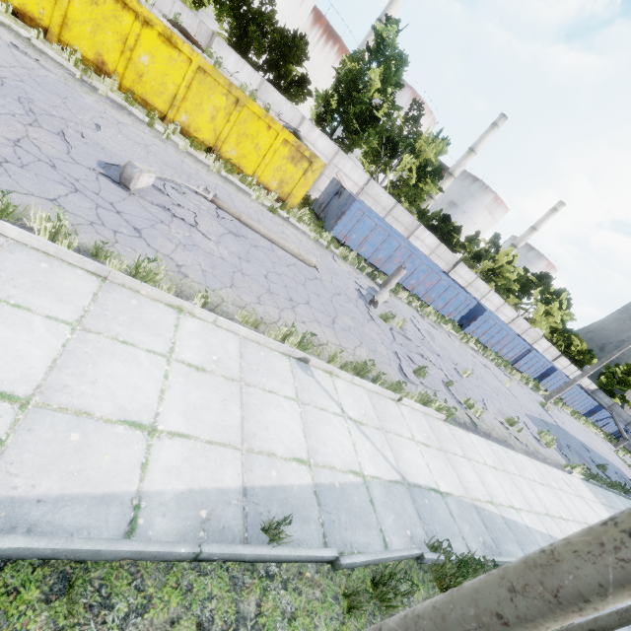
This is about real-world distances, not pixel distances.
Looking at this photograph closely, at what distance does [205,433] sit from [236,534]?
103 cm

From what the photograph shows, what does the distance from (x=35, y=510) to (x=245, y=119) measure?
44.3ft

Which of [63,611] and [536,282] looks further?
[536,282]

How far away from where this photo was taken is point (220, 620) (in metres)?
2.37

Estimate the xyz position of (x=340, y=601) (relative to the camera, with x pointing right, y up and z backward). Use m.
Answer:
(0.24, -2.77, -3.05)

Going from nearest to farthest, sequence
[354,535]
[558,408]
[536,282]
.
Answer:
[354,535]
[558,408]
[536,282]

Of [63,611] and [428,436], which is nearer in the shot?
[63,611]

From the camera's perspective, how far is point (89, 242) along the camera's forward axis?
4469 mm

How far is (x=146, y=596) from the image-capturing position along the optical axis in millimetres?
2205

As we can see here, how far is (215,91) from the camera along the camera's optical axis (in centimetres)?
1155

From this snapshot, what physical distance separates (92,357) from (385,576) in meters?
3.79

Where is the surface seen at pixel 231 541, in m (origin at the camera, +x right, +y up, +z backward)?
(-0.75, -2.02, -2.82)

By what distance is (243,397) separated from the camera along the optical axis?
4.19m

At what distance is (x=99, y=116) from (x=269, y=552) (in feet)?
34.0

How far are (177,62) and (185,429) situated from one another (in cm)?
1293

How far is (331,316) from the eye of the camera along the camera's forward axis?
8.44m

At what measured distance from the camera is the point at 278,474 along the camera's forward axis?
12.0 ft

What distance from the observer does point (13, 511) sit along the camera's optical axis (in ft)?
6.87

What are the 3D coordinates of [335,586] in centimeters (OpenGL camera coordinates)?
(20, -269, -314)

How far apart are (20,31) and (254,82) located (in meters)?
11.1

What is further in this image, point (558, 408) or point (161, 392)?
point (558, 408)

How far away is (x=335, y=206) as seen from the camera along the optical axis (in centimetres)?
1677

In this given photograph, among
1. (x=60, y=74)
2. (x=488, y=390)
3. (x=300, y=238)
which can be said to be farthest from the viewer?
(x=488, y=390)
